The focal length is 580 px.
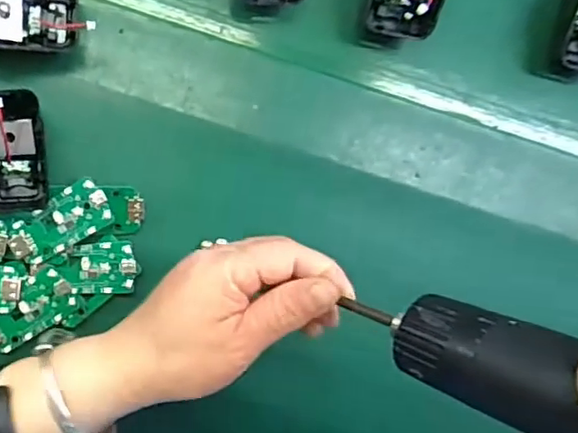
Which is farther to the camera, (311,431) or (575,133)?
(575,133)

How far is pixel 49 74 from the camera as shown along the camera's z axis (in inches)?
13.68

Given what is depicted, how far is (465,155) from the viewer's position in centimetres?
40.3

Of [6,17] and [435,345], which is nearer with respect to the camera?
[435,345]

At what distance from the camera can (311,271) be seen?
0.275 metres

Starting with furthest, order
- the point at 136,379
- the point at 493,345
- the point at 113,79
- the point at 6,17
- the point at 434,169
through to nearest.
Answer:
the point at 434,169
the point at 113,79
the point at 6,17
the point at 136,379
the point at 493,345

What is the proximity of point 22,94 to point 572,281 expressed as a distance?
353mm

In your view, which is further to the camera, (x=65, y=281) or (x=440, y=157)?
(x=440, y=157)

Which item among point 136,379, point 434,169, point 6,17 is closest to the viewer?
point 136,379

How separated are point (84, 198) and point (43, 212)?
0.087 ft

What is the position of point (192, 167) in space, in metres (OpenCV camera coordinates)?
(-0.096, -0.048, 0.565)

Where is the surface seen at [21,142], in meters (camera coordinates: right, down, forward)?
(-0.165, -0.047, 0.338)

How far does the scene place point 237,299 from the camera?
10.20 inches

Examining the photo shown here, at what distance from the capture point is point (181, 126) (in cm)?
55.1

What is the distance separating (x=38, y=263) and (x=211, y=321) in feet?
0.473

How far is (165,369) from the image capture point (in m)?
0.246

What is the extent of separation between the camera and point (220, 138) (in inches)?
21.82

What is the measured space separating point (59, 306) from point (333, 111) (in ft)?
0.695

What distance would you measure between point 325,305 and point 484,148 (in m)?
0.196

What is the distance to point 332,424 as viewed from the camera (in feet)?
1.236

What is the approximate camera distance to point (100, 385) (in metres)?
0.250

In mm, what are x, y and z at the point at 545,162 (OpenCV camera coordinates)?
(154, -32, 411)

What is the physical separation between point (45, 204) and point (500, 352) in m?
0.251
